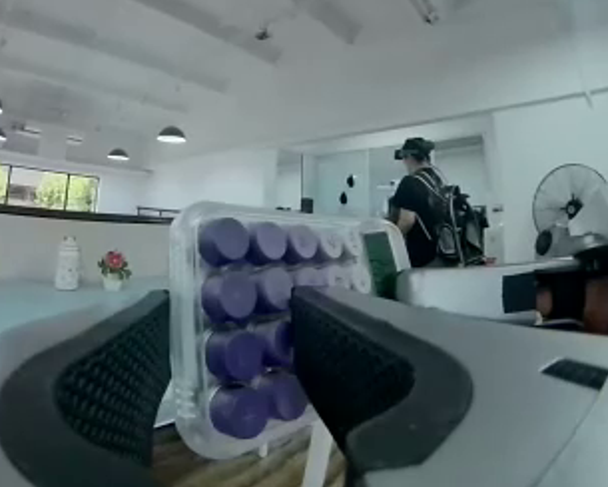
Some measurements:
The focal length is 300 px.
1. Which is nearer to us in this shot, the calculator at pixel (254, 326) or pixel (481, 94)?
the calculator at pixel (254, 326)
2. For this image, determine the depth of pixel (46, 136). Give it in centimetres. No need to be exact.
about 402 centimetres
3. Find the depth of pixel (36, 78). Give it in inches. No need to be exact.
about 130 inches
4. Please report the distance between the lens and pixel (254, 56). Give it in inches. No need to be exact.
about 166 inches
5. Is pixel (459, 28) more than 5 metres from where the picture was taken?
no
